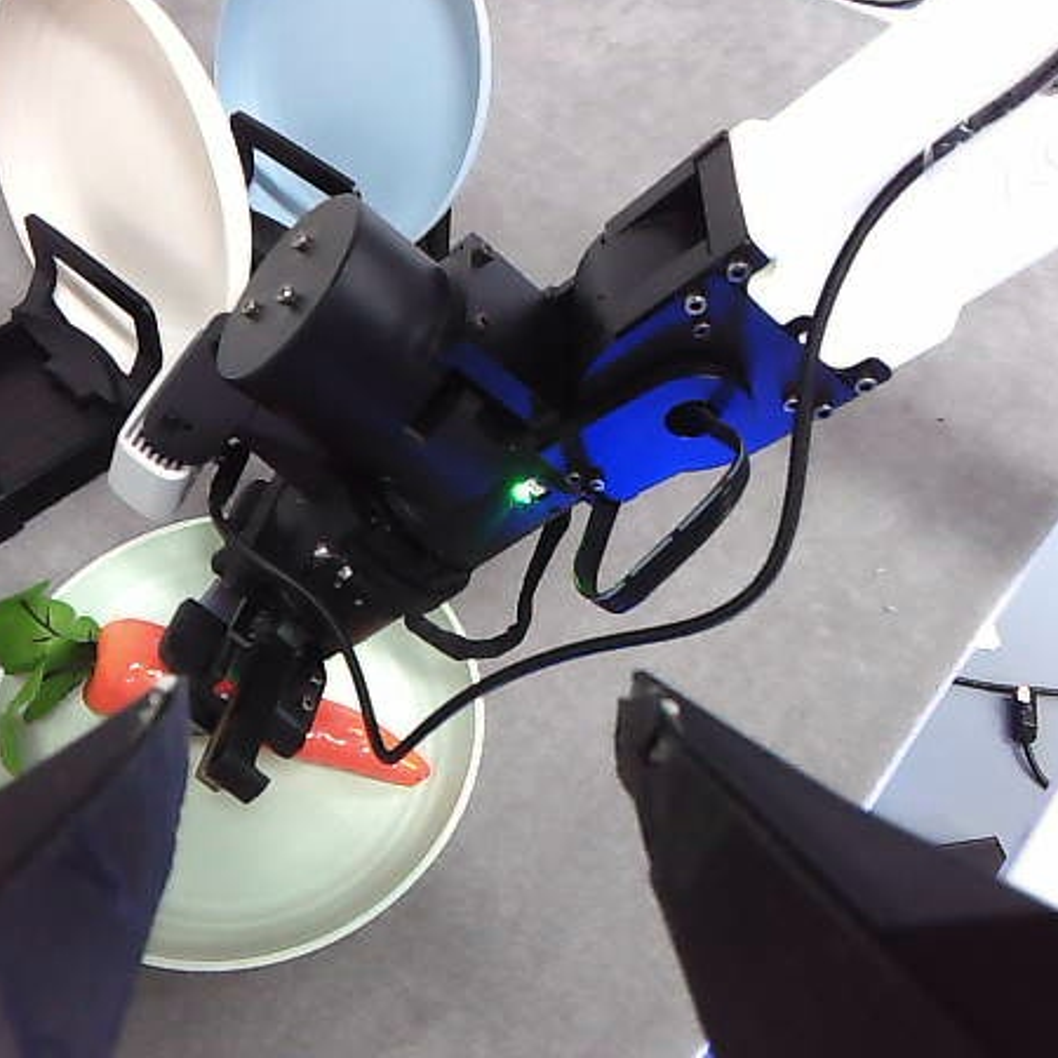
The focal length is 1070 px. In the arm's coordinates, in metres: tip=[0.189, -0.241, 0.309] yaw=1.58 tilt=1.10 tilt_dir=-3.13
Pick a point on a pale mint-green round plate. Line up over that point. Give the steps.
Pale mint-green round plate: pixel (318, 868)
Spot straight below the gripper: below the image
Gap right in the image ≈ -0.039 m
Gap up in the image ≈ 0.111 m
Image right, in the arm's axes = (cos(yaw), sin(yaw)) = (cos(1.58), sin(1.58)) = (-0.009, 1.000)
Image up, in the arm's axes = (-sin(yaw), cos(yaw)) = (-1.000, -0.009)
Move = gap right · image right + gap up · image up = -0.039 · (-0.009, 1.000) + 0.111 · (-1.000, -0.009) = (-0.111, -0.040) m
Goal = tip + move = (0.189, -0.241) + (-0.111, -0.040) = (0.078, -0.281) m
Distance to move = √((-0.111)² + (-0.040)²) = 0.118 m
Lined up already (within 0.02 m)? 0.118 ≥ 0.02, so no
